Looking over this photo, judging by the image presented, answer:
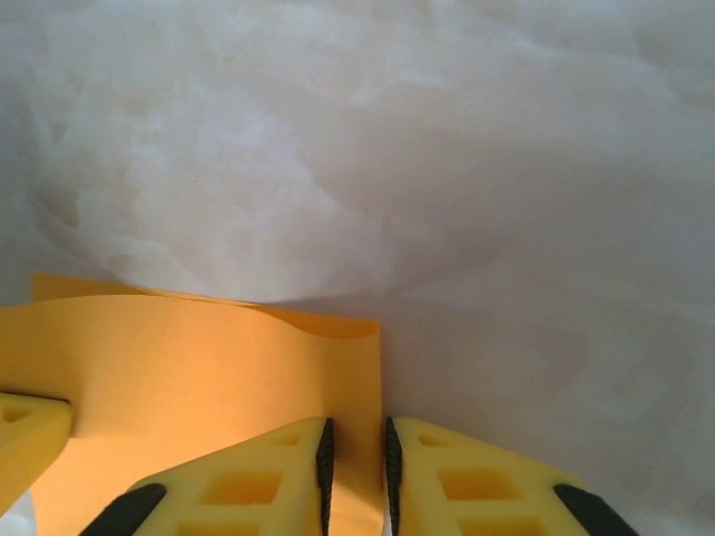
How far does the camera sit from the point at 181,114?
96 millimetres

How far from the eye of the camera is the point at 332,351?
9.2 centimetres

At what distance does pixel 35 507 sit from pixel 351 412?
10.4cm

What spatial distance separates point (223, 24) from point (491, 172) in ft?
0.206

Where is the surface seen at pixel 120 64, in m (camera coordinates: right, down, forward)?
(-0.054, -0.047, 0.098)

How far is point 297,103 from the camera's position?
8.9 cm

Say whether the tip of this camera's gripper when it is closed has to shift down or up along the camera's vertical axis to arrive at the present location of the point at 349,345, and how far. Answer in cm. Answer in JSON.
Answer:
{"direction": "up", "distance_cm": 2.0}

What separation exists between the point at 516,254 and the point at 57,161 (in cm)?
10.9

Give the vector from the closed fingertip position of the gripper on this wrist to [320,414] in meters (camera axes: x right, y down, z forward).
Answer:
(-0.009, -0.005, 0.001)

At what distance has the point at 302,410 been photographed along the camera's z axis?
96 mm

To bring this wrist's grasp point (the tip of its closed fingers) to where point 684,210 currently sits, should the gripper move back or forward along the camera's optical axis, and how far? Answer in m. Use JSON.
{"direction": "back", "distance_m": 0.019}

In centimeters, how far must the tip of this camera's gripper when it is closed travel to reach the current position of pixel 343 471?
0.9

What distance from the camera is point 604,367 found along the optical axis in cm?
8.1

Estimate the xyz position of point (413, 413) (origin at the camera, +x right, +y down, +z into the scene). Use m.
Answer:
(0.012, 0.030, 0.092)

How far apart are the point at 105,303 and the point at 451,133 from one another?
0.289 ft

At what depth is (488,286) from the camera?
0.085m

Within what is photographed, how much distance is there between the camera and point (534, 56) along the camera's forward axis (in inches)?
3.01

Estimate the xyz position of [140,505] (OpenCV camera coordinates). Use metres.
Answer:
(-0.030, 0.032, 0.059)

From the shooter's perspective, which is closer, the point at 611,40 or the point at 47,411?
the point at 611,40

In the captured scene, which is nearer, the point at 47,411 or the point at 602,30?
the point at 602,30

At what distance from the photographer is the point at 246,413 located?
0.326ft

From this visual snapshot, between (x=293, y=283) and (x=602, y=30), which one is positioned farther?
(x=293, y=283)

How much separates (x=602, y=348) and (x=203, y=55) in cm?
9.9

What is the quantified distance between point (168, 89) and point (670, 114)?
3.86 inches

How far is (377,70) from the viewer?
84 mm
